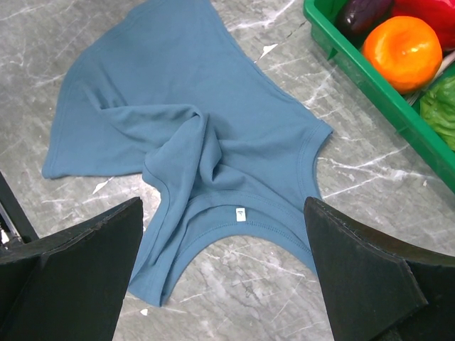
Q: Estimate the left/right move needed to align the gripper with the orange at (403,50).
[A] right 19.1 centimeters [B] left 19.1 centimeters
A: [A] right 19.1 centimeters
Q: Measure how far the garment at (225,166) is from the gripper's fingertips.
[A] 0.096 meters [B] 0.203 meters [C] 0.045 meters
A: [B] 0.203 meters
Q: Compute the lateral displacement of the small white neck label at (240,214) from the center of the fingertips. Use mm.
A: right 14 millimeters
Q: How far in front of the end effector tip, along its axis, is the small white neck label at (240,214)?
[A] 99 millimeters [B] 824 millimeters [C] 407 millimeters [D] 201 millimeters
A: [A] 99 millimeters
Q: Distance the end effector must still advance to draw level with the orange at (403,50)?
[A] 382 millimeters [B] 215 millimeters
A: [B] 215 millimeters
